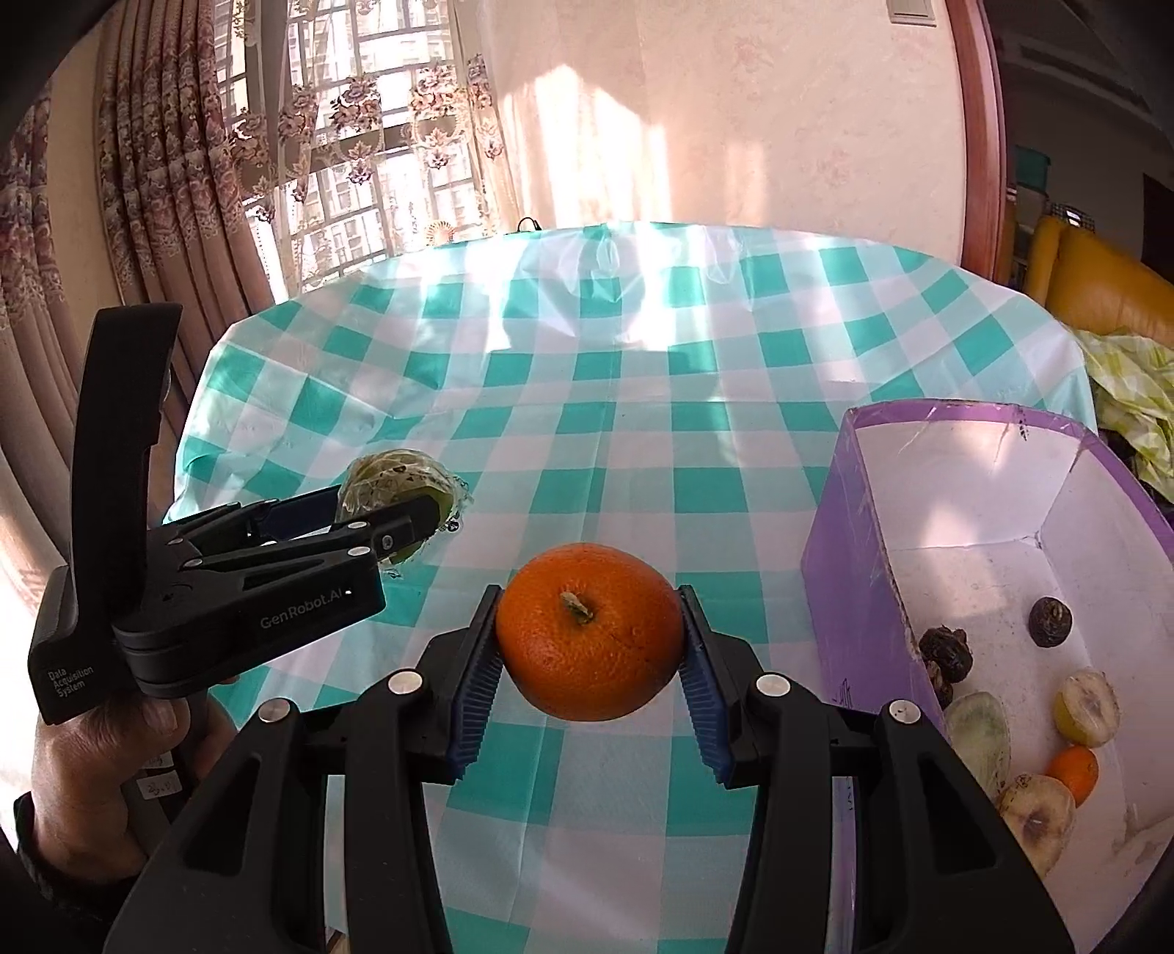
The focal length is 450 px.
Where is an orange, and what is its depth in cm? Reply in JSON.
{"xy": [588, 624], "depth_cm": 8.9}
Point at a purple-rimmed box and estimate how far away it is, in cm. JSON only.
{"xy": [955, 514], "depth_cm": 24.5}
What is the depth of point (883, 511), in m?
0.249
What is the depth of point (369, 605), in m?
0.119
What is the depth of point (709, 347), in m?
0.511
